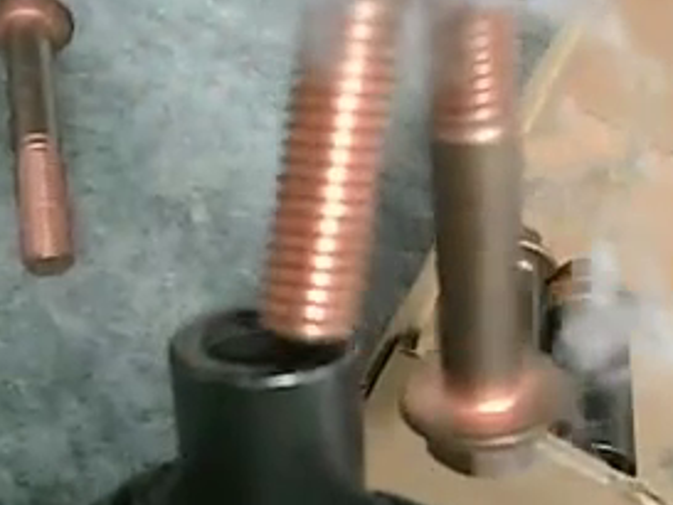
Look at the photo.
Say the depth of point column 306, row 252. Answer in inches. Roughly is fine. About 4 inches from the camera.
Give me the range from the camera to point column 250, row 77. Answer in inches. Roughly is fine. I'd estimate 11 inches.
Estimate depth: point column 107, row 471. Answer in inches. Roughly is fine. 8 inches from the camera.
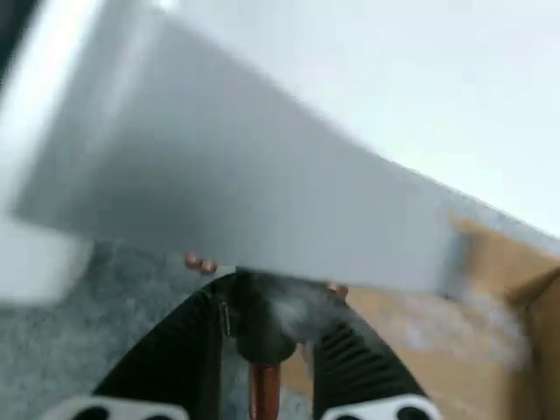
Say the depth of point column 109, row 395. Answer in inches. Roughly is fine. About 3 inches from the camera.
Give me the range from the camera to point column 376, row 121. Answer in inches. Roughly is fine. I'd estimate 18 inches.
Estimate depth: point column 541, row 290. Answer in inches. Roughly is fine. 11 inches from the camera.
